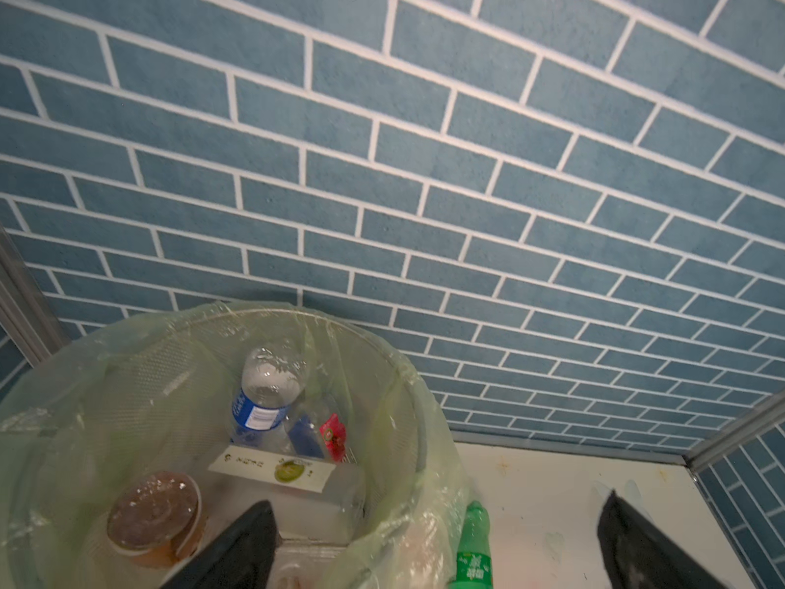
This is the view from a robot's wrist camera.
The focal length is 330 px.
If the Pocari Sweat bottle at 276,369 tows the green bottle at 475,569 behind it, which way is the pair heading in the image, left or right?
A: left
B: right
A
Splitting the image with a vertical line between the Pocari Sweat bottle at 276,369 and the green bottle at 475,569, is the green bottle at 475,569 in the right or left part?
A: right
B: left
A
Treating the image as a 2D array with row 0 at the bottom, is the green bottle at 475,569 in a lower-numbered row than the Pocari Sweat bottle at 276,369?
A: yes
B: no
A
